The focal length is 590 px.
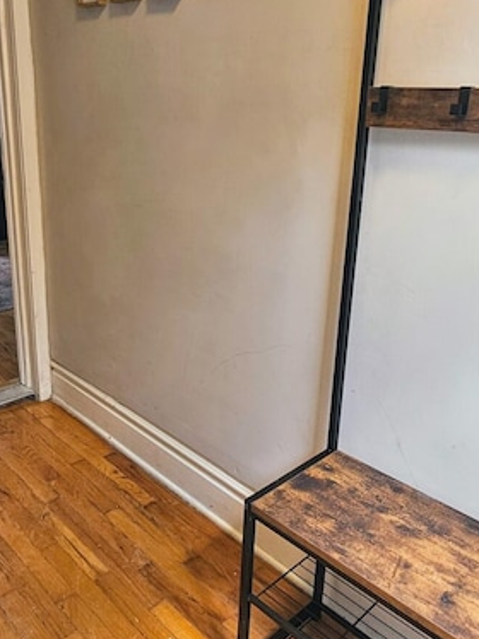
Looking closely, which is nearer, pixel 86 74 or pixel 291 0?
pixel 291 0

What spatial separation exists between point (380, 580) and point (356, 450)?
0.40 meters

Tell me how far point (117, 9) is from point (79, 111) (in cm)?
41

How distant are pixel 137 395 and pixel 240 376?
594 mm

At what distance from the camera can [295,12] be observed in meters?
1.36

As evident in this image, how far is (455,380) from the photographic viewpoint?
1.26 m

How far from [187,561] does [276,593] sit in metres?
0.28

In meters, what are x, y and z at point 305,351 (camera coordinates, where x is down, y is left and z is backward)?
(0.08, -0.18, -1.58)

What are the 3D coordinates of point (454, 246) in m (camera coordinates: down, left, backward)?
(-0.16, -0.44, -1.20)

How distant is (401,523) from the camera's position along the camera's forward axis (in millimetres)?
1266

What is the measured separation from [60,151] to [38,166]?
0.62 feet

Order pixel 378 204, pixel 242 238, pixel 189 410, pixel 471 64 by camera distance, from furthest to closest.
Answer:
1. pixel 189 410
2. pixel 242 238
3. pixel 378 204
4. pixel 471 64

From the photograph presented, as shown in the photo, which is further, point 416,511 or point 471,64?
point 416,511

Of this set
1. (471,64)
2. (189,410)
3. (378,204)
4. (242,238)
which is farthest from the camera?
(189,410)

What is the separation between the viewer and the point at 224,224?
1690 millimetres

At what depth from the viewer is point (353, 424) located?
148cm

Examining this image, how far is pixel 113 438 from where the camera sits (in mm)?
2387

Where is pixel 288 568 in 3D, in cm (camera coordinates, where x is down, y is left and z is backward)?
(72, -14, -178)

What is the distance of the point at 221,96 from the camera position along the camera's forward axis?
5.19ft

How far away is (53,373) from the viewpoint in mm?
2680

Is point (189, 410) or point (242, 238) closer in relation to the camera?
point (242, 238)

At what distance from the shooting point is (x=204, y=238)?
1.77 m

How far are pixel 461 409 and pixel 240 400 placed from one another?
72 centimetres
